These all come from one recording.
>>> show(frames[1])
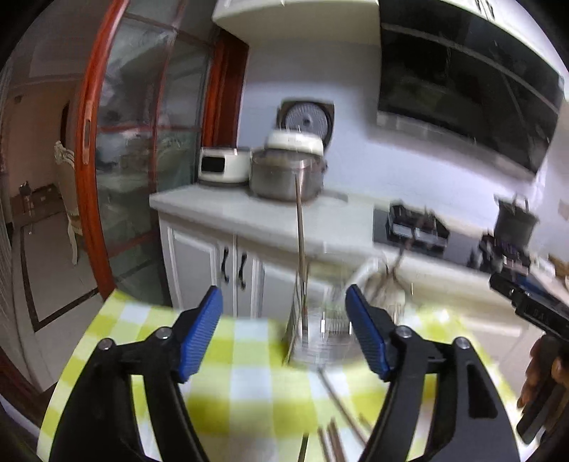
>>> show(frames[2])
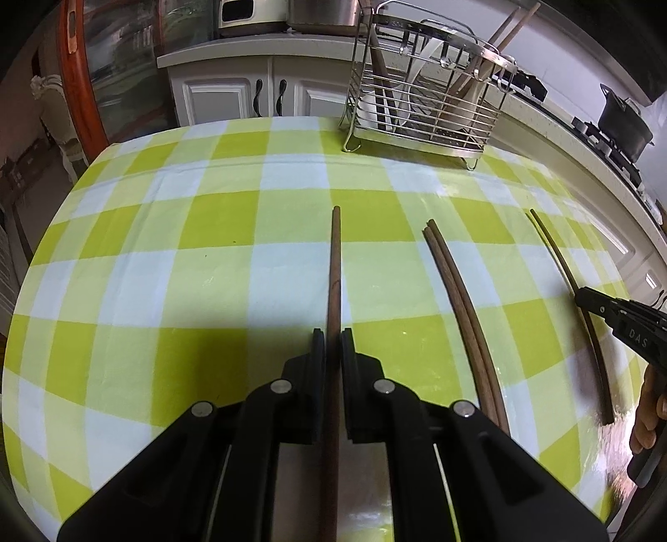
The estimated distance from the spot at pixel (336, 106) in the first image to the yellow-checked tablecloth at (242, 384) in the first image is 1.10m.
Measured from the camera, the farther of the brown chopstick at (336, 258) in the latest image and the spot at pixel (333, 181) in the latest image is the spot at pixel (333, 181) in the latest image.
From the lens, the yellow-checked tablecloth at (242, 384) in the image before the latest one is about 0.25m away.
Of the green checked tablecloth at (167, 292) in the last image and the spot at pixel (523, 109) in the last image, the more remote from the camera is the spot at pixel (523, 109) in the last image.
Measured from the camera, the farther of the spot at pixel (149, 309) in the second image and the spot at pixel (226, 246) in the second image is the spot at pixel (226, 246) in the second image.
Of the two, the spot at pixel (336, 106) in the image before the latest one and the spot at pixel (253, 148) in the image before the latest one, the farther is the spot at pixel (253, 148) in the image before the latest one.
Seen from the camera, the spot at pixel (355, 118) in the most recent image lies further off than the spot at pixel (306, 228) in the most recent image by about 0.03m.
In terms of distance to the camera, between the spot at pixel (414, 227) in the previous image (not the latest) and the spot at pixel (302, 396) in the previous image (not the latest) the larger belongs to the spot at pixel (414, 227) in the previous image (not the latest).
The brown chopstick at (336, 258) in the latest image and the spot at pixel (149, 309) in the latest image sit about 0.13m from each other.
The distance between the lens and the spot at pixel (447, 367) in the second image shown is 0.13m.
